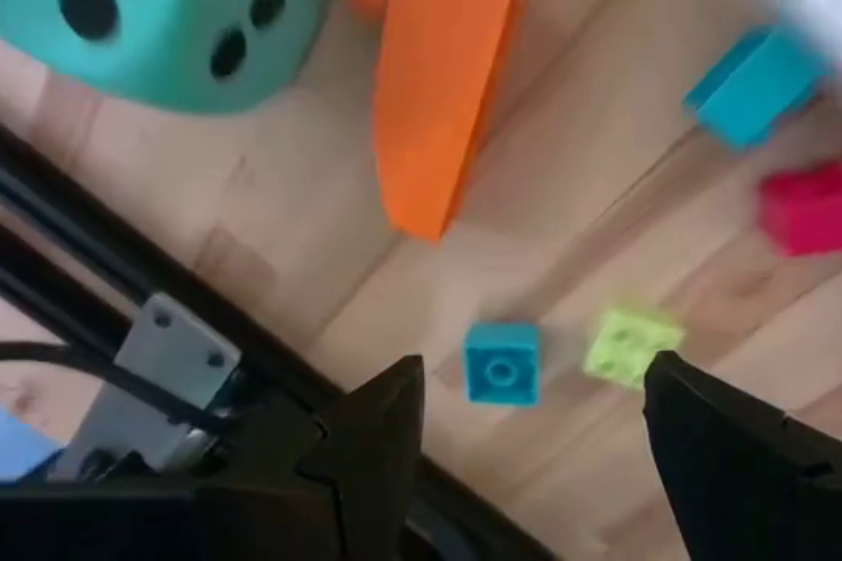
Work out how much the end effector should move sideways and vertically to point at the red block located at (x=827, y=206). Use inches. Format: JSON Count right and down as positive.
Answer: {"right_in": 4.0, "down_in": -0.9}
Sideways move to line up with the orange block located at (x=434, y=111), please. Use inches. Format: JSON Use signs: + is right.
Answer: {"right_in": -1.1}
Are my fingertips within 6.1 inches of the blue block located at (x=499, y=362)? Format: JSON
Answer: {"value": true}
Is the gripper lined up with the lime block located at (x=633, y=343) to within 2 inches? Format: JSON
Answer: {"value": false}
Tell me how to nudge the arm so it's aiming right at the teal die located at (x=169, y=47). Use inches. Format: JSON Use signs: + is right and down.
Answer: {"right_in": -3.7, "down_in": -2.7}
